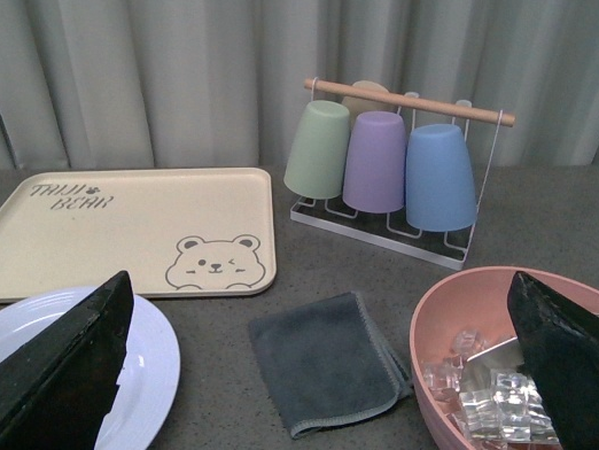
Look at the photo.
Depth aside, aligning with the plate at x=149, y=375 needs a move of 11cm to the left and 27cm down.
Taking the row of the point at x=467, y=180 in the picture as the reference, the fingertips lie below it.
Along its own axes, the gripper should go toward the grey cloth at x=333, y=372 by 5cm to the right and 29cm down.
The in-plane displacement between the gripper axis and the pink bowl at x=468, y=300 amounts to 16cm to the right and 22cm down.
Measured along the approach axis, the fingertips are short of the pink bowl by 22cm.
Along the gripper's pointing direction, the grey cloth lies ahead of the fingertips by 19cm.
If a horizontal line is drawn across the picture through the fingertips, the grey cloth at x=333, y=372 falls below it.
